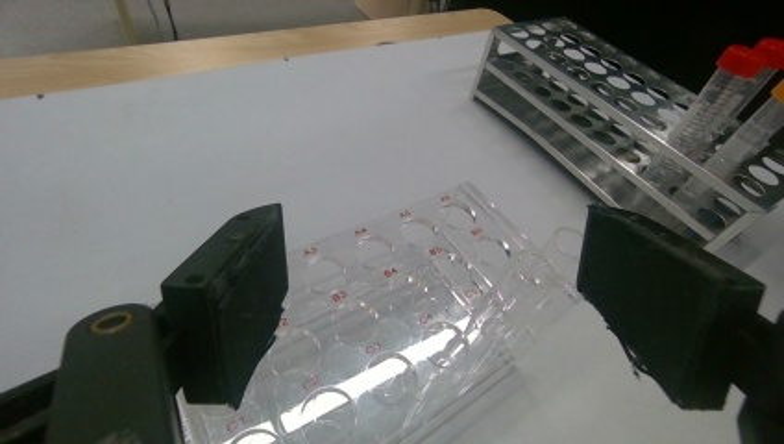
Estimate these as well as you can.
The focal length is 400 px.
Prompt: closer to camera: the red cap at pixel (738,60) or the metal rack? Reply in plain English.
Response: The red cap sits closer.

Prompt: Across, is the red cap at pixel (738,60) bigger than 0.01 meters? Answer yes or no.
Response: yes

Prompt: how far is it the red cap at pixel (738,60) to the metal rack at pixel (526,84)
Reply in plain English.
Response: 0.152 meters or so.

